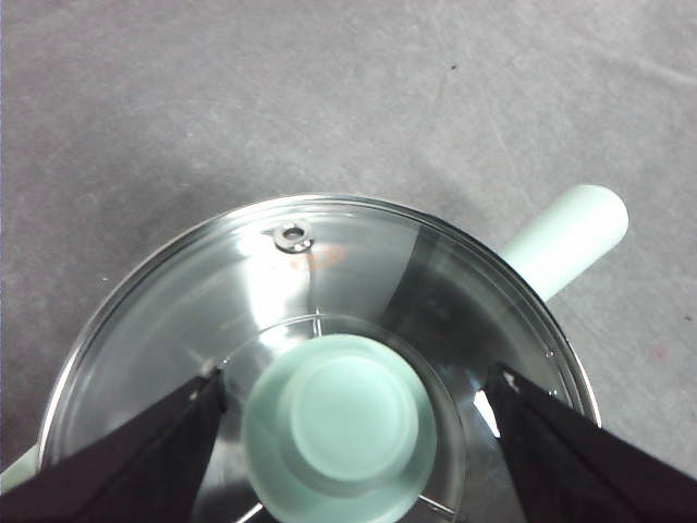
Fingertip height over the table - 7 inches
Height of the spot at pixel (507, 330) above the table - 5 inches
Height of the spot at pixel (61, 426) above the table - 6 inches
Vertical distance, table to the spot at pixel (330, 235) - 5 inches
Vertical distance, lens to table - 12 inches
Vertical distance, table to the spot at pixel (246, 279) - 5 inches
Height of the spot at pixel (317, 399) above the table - 7 inches
